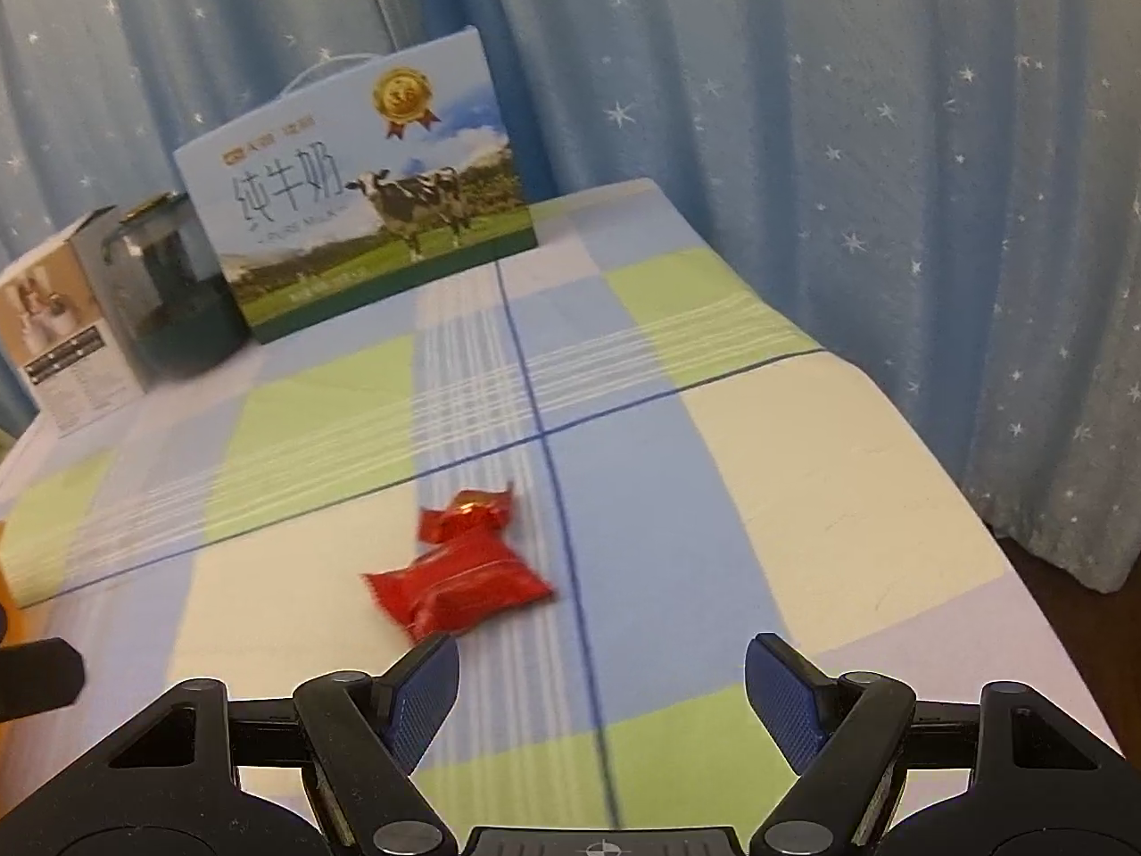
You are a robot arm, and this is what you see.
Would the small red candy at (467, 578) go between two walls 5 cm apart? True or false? true
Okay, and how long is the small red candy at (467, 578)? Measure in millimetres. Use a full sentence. At its longest, the small red candy at (467, 578) measures roughly 59 mm.
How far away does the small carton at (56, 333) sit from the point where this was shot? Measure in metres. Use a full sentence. The small carton at (56, 333) lies at roughly 0.474 m from the camera.
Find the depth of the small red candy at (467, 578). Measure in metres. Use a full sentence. In this image, the depth of the small red candy at (467, 578) is roughly 0.260 m.
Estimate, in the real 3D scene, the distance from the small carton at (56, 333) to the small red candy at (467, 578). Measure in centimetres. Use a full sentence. The distance separating the small carton at (56, 333) and the small red candy at (467, 578) is roughly 54.9 cm.
